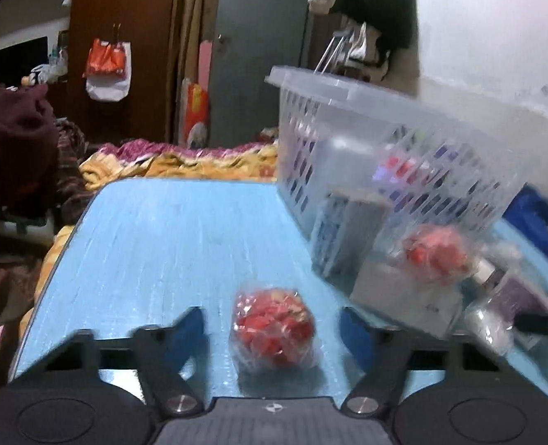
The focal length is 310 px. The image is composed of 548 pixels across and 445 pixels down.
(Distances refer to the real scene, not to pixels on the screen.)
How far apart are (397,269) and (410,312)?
0.096 feet

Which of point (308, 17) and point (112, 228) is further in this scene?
point (308, 17)

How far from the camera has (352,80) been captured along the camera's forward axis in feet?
4.827

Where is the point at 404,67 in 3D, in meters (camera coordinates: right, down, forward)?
(0.571, -0.692, 1.142)

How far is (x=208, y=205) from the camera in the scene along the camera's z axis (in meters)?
0.280

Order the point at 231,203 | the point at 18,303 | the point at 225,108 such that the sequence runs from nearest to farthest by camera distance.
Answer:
the point at 231,203 → the point at 18,303 → the point at 225,108

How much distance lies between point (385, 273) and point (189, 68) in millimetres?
2474

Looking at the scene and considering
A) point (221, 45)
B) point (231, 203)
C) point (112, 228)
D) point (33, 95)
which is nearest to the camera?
point (112, 228)

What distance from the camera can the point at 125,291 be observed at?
173 millimetres

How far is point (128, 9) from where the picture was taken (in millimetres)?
1555

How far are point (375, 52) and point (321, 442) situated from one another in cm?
138.9

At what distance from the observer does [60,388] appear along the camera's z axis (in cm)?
5.3

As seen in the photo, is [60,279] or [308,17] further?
[308,17]

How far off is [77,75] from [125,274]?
2279 millimetres

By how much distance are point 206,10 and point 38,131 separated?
211.8 centimetres

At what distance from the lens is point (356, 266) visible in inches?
8.27

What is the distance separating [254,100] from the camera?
2.449 metres

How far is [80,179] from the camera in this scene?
0.723 meters

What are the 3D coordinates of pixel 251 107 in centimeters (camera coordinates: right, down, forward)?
(-18.7, -97.6, 246.9)

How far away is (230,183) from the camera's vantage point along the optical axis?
1.074 ft

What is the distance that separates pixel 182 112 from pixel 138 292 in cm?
231.4

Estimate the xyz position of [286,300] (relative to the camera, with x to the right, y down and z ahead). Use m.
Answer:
(0.006, 0.034, 0.130)

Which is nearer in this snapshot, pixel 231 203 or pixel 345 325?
pixel 345 325
